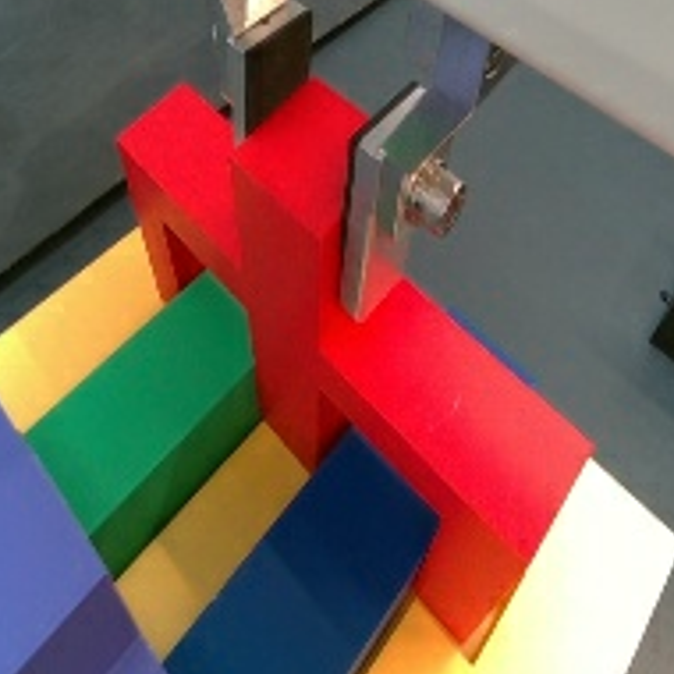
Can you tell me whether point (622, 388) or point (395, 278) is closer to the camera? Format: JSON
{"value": "point (395, 278)"}
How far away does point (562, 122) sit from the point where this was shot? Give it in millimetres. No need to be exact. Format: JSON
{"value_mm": 413}
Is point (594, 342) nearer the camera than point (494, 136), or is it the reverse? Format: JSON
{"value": "point (594, 342)"}
